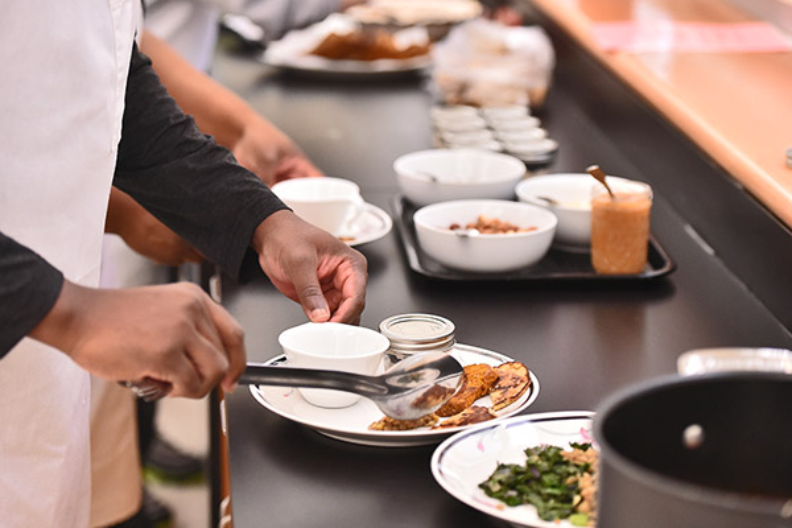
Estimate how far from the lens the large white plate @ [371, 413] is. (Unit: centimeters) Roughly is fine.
161 cm.
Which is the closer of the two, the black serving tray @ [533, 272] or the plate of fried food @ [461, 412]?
The plate of fried food.
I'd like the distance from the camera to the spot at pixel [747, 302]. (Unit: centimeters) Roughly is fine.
190 cm.
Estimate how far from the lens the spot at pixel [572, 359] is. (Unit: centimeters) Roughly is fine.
176 cm.
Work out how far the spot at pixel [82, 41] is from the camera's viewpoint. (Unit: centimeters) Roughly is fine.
167 cm.
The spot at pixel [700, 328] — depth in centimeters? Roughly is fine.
185 cm.
